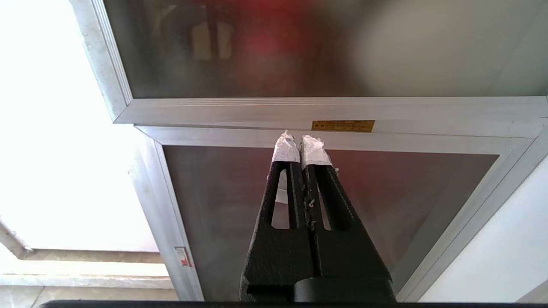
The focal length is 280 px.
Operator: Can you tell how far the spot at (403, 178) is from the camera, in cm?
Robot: 45.7 cm
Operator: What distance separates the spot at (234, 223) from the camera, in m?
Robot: 0.531 m
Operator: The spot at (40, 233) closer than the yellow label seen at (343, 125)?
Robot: no
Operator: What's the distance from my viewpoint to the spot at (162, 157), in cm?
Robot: 42.5 cm
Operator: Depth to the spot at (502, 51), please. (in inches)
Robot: 13.1 in
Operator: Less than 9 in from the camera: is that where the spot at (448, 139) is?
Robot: no
